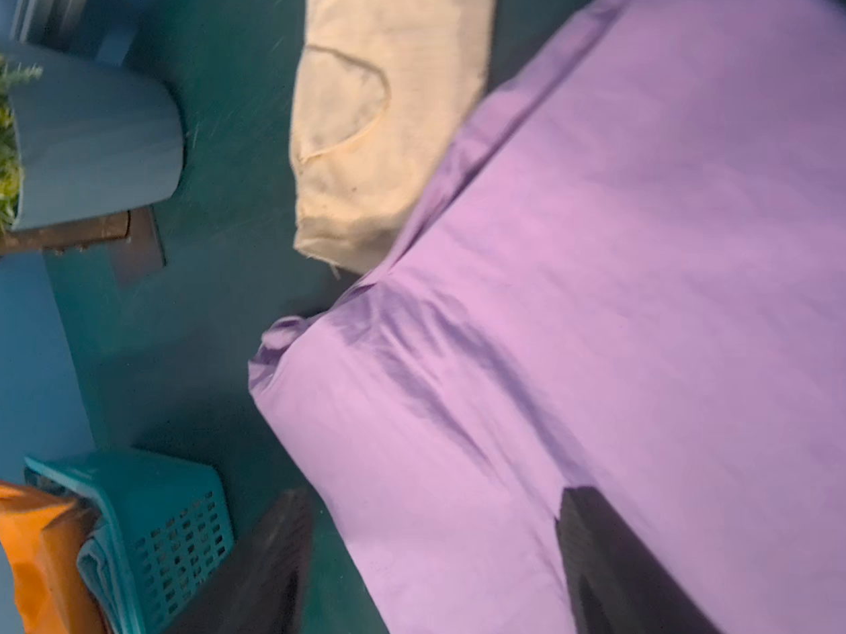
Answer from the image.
Question: Sideways move to line up with the basket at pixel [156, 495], please.
Answer: Left: 9.4 inches

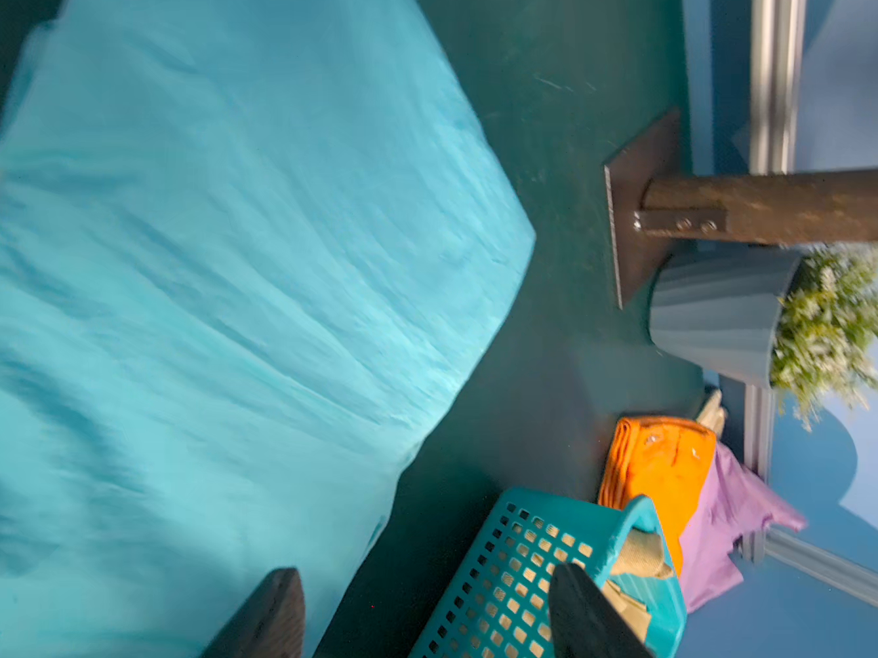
Question: Sideways move to line up with the basket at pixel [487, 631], please.
Answer: Right: 1.5 inches

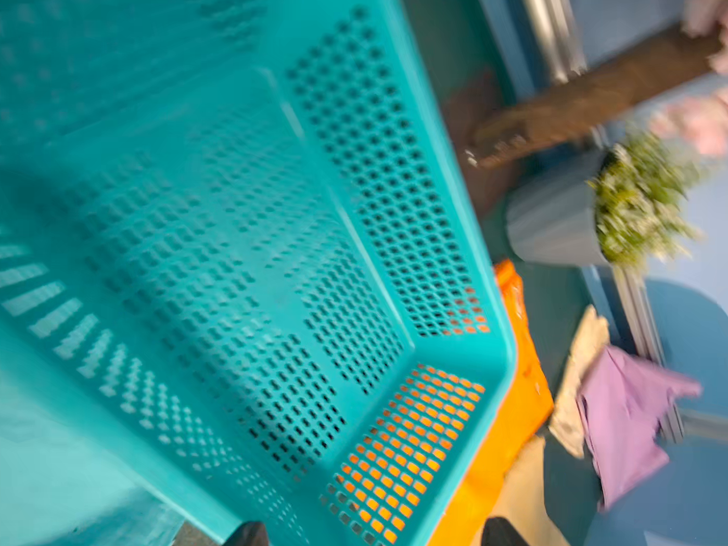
Question: Sideways move to line up with the basket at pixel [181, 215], please.
Answer: Left: 5.3 inches

